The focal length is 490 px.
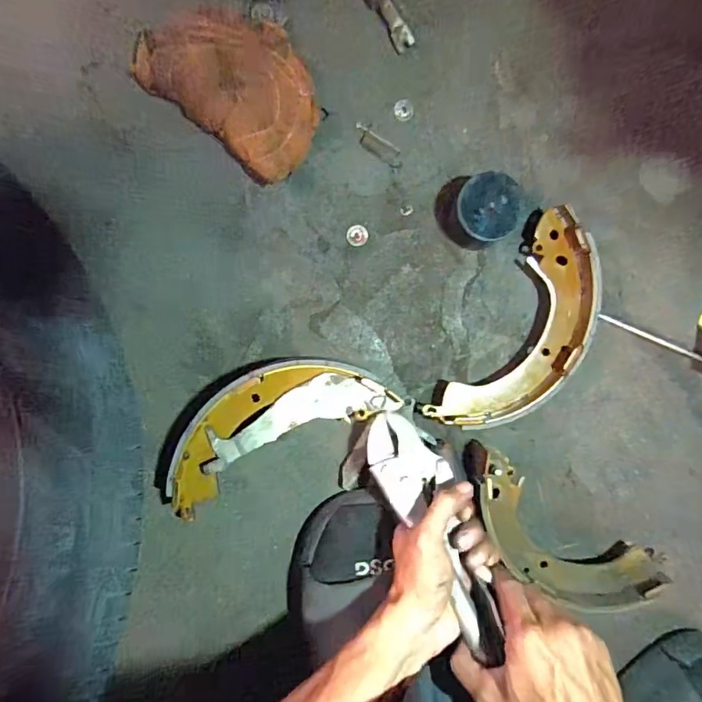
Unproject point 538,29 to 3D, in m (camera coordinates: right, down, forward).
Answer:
(0.184, -0.317, 0.482)

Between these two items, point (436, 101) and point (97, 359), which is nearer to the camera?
point (97, 359)

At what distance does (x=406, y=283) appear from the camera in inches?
19.23

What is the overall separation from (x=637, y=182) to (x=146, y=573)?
625 mm

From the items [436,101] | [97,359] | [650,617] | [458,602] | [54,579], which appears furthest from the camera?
[650,617]

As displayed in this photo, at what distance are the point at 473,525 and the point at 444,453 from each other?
0.229 feet

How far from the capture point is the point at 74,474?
31.2 centimetres

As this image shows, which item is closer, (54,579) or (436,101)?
(54,579)

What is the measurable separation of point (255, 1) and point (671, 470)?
630 mm

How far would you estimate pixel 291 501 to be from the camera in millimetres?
497

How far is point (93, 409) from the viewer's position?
1.070 ft

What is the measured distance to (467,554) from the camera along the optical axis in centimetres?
41.1

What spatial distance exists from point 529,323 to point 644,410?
0.511ft

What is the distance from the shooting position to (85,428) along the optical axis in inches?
12.60

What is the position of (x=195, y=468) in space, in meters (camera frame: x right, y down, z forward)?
(-0.145, 0.110, 0.457)

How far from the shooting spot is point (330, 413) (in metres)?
0.456

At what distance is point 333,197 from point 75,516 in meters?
0.343

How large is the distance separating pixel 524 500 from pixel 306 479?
0.227m

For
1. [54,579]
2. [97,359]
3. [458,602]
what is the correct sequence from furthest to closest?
[458,602] → [97,359] → [54,579]

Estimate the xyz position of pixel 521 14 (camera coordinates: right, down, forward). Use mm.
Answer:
(168, -330, 480)

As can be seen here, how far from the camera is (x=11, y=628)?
27.7 centimetres

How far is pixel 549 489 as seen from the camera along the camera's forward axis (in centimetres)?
51.1
